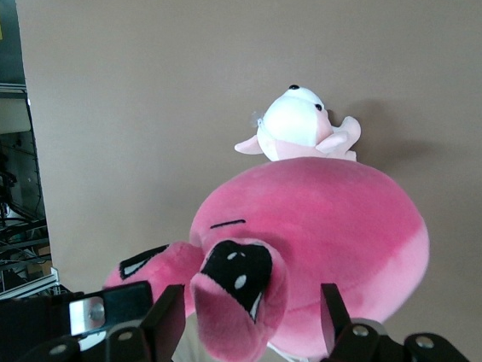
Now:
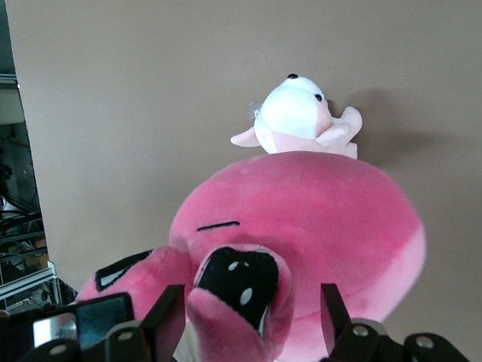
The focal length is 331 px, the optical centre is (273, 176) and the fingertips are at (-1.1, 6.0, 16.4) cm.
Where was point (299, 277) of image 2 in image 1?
[296, 270]
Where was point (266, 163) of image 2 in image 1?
[274, 168]
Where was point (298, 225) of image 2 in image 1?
[296, 223]
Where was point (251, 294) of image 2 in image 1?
[245, 280]
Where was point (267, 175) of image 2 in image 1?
[274, 178]
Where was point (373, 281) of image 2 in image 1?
[368, 277]
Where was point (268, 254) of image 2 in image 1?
[264, 247]
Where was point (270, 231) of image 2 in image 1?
[271, 228]
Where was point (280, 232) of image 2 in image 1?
[280, 229]
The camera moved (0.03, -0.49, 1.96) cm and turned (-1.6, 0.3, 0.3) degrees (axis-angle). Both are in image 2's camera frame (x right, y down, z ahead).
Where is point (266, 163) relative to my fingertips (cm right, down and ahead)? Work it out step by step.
In image 1: (274, 168)
Lens distortion: small
Without the rotation = (274, 168) rotated by (1.6, -0.3, -0.3) degrees = (272, 159)
Disparity in x = 272 − 266 = 6 px, too small to triangulate
Depth ≈ 21.0 cm
Right of the camera = (x − centre x) × depth / focal length = (266 − 273) × 21.0 / 331 = -0.4 cm
Down from the camera = (y − centre y) × depth / focal length = (163 − 176) × 21.0 / 331 = -0.8 cm
From the fingertips = (right, down, depth) − fingertips = (-0.4, -0.8, 21.0) − (-1.1, 6.0, 16.4) = (0.7, -6.8, 4.6) cm
Between the fingers? no
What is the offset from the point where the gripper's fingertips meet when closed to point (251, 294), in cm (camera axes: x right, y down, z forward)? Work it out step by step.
In image 1: (245, 280)
Lens distortion: small
Without the rotation = (245, 280) rotated by (1.6, -0.3, -0.3) degrees = (244, 270)
Disparity in y = 270 − 294 = -24 px
Pixels from centre = 270 − 176 = 94 px
Depth = (focal length × move down − pixels from centre × move ahead) / disparity = (331 × (-0.49) − 94 × 1.96) / (-24) = (-162.19 − 184.24) / (-24) = -346.43 / (-24) = 14.4 cm
Right of the camera = (x − centre x) × depth / focal length = (251 − 273) × 14.4 / 331 = -1.0 cm
Down from the camera = (y − centre y) × depth / focal length = (294 − 176) × 14.4 / 331 = 5.1 cm
From the fingertips = (right, down, depth) − fingertips = (-1.0, 5.1, 14.4) − (-1.1, 6.0, 16.4) = (0.1, -0.9, -2.0) cm
Between the fingers? maybe
